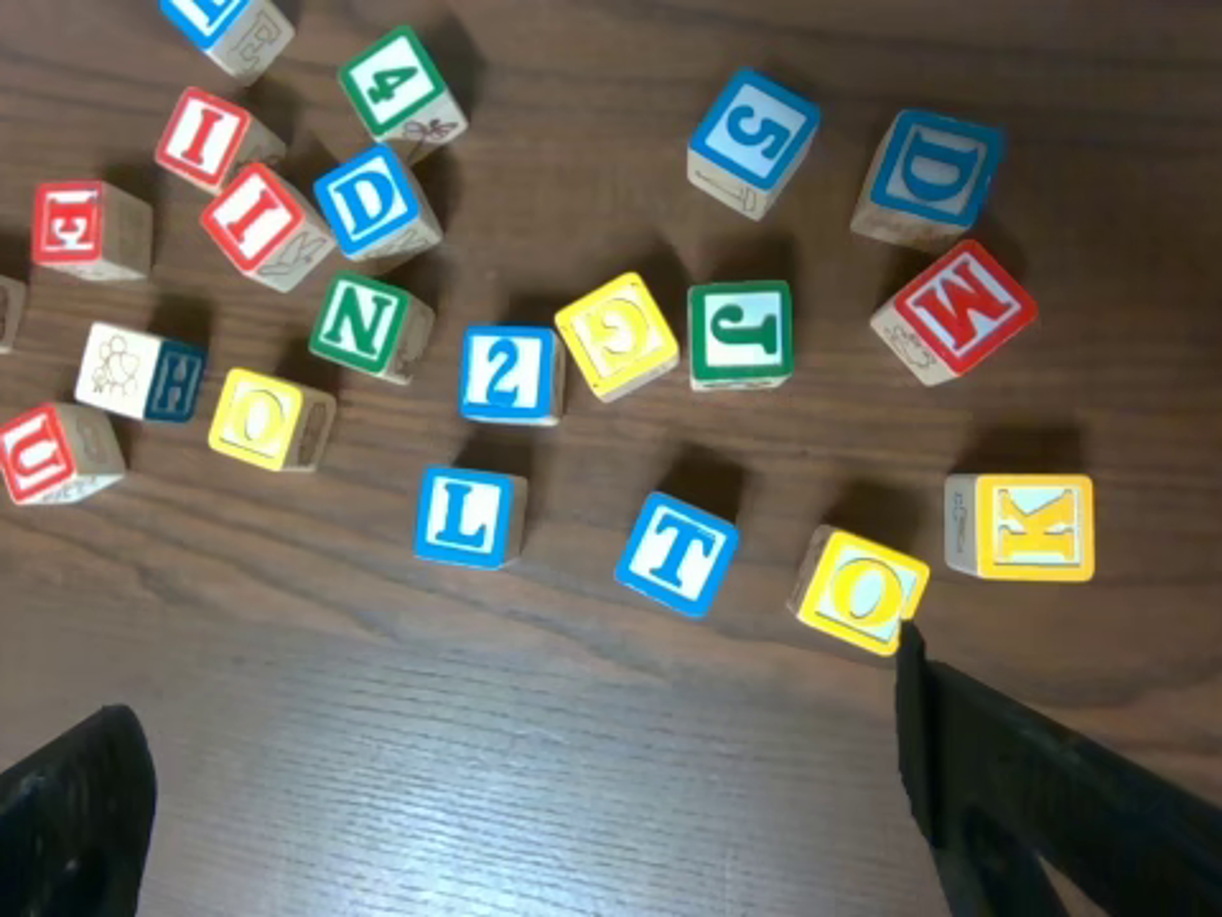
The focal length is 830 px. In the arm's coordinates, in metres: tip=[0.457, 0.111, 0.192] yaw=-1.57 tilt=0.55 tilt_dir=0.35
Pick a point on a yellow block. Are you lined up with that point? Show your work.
Yellow block: at (614, 327)
Where the gripper would land: (620, 603)
Offset right in the picture ≈ 0.001 m
Offset up in the picture ≈ 0.090 m
Picture right, in the arm's axes = (cos(yaw), sin(yaw)) = (cos(-1.57), sin(-1.57)) = (0.001, -1.000)
Picture up, in the arm's axes = (-sin(yaw), cos(yaw)) = (1.000, 0.001)
Move = offset right * picture right + offset up * picture up = 0.001 * (0.001, -1.000) + 0.090 * (1.000, 0.001) = (0.090, -0.001) m
Target = tip + move = (0.457, 0.111) + (0.090, -0.001) = (0.547, 0.110) m
Length of the move = sqrt(0.090^2 + (-0.001)^2) = 0.090 m
Lined up (within 0.02 m)? 0.090 >= 0.02, so no
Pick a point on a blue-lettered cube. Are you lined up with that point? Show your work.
Blue-lettered cube: at (681, 546)
Where the gripper would land: (620, 603)
Offset right in the picture ≈ 0.021 m
Offset up in the picture ≈ 0.021 m
Picture right, in the arm's axes = (cos(yaw), sin(yaw)) = (cos(-1.57), sin(-1.57)) = (0.001, -1.000)
Picture up, in the arm's axes = (-sin(yaw), cos(yaw)) = (1.000, 0.001)
Move = offset right * picture right + offset up * picture up = 0.021 * (0.001, -1.000) + 0.021 * (1.000, 0.001) = (0.021, -0.021) m
Target = tip + move = (0.457, 0.111) + (0.021, -0.021) = (0.478, 0.090) m
Length of the move = sqrt(0.021^2 + (-0.021)^2) = 0.030 m
Lined up (within 0.02 m)? 0.030 >= 0.02, so no
